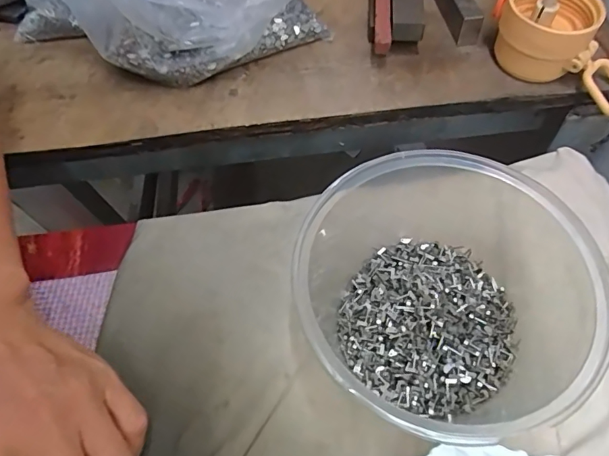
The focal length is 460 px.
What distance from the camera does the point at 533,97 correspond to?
32.4 cm

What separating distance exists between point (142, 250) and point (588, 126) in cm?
34.6

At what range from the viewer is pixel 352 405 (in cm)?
24.9

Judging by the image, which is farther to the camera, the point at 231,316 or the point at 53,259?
the point at 53,259

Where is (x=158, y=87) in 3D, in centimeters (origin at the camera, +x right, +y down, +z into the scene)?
(-10.8, -10.5, 34.7)

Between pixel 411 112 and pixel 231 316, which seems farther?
pixel 411 112

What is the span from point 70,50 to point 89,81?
4.1cm

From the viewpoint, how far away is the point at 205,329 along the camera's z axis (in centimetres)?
27.7

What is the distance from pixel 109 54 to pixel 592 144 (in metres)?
0.39

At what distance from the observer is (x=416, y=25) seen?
32.7 centimetres

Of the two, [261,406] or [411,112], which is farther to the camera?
[411,112]

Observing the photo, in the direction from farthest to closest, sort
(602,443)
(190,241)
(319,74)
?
(319,74)
(190,241)
(602,443)

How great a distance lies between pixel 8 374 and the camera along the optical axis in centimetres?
20.6

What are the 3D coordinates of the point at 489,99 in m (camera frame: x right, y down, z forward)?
(0.135, -0.094, 0.325)

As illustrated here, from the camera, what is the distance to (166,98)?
0.34 metres

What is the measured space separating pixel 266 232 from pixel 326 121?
9.1 cm

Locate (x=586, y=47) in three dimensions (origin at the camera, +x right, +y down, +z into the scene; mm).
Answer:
(196, -126, 304)

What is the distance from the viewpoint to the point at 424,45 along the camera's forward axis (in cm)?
35.9

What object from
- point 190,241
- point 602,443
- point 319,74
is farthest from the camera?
point 319,74

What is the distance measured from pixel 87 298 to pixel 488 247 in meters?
0.25

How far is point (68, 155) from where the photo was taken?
0.33 m

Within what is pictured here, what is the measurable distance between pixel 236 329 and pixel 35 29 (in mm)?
298

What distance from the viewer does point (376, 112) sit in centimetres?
32.4
